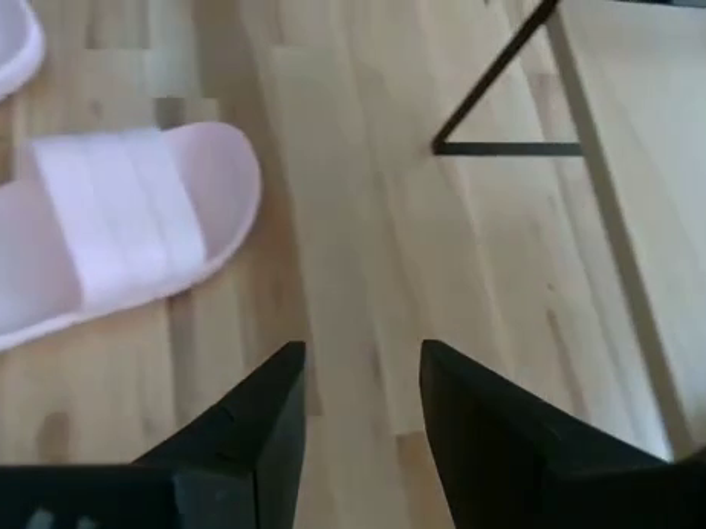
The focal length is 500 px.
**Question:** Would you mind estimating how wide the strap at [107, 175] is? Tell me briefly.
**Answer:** Just about 6.7 cm.

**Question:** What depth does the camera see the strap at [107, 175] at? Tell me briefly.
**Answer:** The camera is 26.2 cm from the strap at [107, 175].

